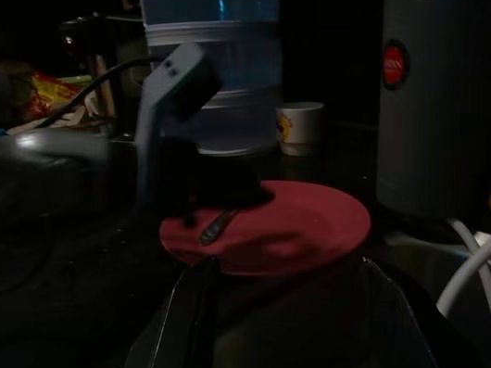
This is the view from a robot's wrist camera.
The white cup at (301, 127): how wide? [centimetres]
I'd put it at 7.2 cm.
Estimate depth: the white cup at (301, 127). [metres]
Approximately 0.624 m.
